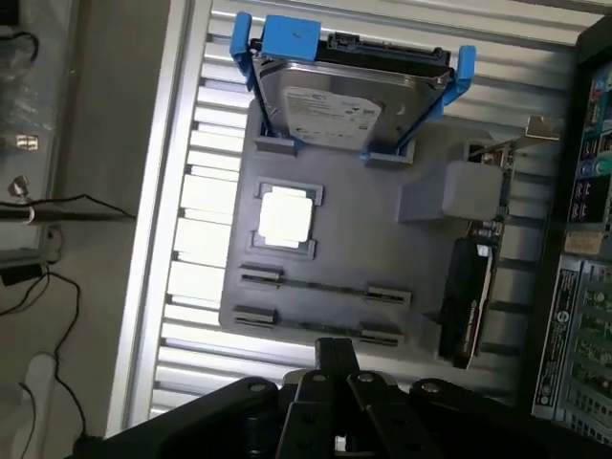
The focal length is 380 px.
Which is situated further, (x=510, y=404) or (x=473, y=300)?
(x=510, y=404)

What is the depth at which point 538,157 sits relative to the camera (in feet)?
1.100

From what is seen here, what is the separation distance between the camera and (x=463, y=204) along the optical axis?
194mm

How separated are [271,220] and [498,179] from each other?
0.180 m

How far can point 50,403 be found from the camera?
1226mm

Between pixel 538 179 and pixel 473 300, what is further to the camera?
pixel 538 179

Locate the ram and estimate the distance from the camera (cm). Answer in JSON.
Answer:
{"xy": [316, 286], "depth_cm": 33.0}

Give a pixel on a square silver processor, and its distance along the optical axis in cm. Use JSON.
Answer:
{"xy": [286, 217], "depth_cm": 31.8}

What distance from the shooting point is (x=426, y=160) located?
1.083 feet

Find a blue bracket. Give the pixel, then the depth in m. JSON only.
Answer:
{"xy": [292, 38], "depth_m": 0.177}

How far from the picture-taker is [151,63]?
1.149m

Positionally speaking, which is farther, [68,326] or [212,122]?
[68,326]

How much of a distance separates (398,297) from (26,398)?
1431 mm

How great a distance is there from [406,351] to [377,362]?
0.029 m

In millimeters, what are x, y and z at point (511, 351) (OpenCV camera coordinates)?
(187, 107, 338)

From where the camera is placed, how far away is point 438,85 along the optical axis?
0.189m

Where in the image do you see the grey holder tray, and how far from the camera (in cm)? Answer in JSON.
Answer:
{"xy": [382, 239], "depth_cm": 33.0}

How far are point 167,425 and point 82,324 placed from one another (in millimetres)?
1356

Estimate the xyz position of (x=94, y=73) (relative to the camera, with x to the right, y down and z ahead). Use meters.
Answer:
(-0.655, -0.499, 1.156)

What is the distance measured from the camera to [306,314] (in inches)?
13.02

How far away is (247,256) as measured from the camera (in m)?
0.330
